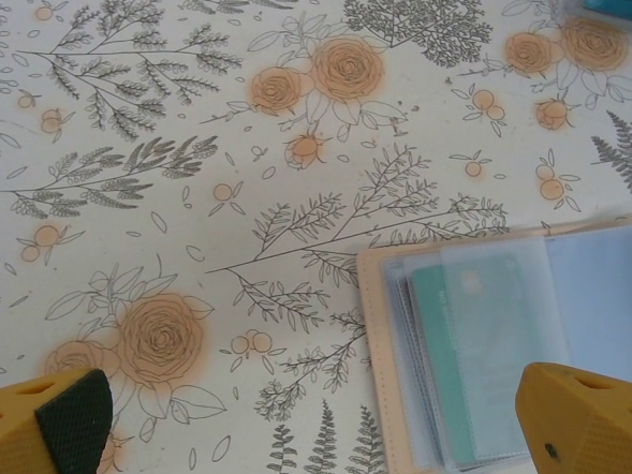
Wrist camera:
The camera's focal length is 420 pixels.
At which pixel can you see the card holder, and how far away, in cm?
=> [378, 380], 19.7 cm
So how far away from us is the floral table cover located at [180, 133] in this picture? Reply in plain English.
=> Depth: 22.1 cm.
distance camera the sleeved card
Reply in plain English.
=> Roughly 19.5 cm.
